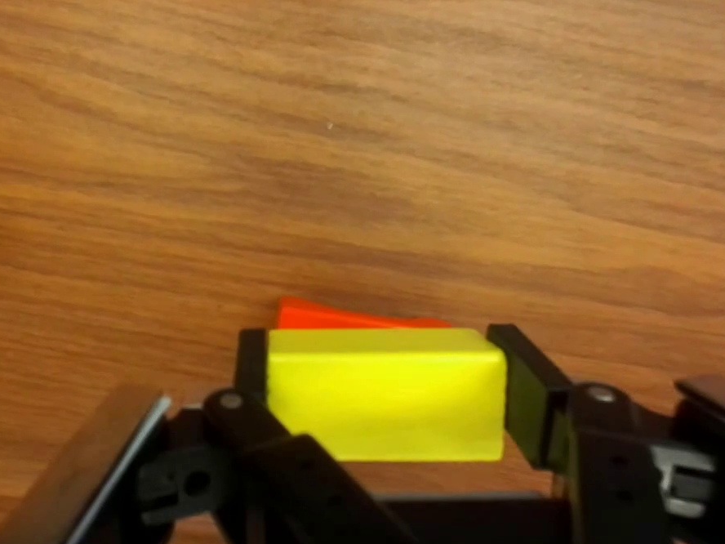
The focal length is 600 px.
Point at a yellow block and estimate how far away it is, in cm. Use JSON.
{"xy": [392, 393], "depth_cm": 14.7}
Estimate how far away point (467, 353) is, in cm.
14.7
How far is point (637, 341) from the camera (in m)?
0.23
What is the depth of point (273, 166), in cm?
22.1
